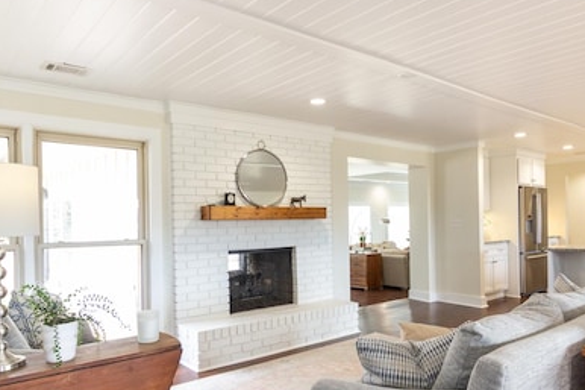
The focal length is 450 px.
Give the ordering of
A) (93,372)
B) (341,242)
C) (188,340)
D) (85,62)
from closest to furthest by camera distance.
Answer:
(93,372), (85,62), (188,340), (341,242)

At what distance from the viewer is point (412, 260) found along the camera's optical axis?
274 inches

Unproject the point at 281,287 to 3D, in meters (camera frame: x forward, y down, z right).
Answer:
(5.07, 1.05, -0.11)

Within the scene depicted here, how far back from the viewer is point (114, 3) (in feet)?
8.03

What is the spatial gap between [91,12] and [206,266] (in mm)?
2520

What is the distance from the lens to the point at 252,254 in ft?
16.0

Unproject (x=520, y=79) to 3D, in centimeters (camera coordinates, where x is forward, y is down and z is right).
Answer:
(355, -92, 184)

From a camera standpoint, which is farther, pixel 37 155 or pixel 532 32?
pixel 37 155

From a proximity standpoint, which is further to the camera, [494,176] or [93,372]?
[494,176]

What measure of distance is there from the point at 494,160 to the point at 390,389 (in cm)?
633

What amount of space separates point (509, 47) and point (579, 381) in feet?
7.09

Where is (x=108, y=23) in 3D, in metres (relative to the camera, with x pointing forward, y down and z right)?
(2.69, -0.93, -1.00)

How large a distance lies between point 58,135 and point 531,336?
3.79m

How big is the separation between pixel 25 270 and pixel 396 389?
10.5ft

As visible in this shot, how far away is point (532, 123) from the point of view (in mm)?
5050

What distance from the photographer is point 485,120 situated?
494cm

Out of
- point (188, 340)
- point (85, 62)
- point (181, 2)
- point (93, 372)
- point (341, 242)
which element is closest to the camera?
point (93, 372)

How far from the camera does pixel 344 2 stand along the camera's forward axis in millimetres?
2360

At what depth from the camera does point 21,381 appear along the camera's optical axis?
5.60 feet

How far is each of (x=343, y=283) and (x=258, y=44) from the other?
331cm

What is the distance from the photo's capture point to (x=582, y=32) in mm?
2628

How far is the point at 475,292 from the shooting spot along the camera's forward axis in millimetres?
6231
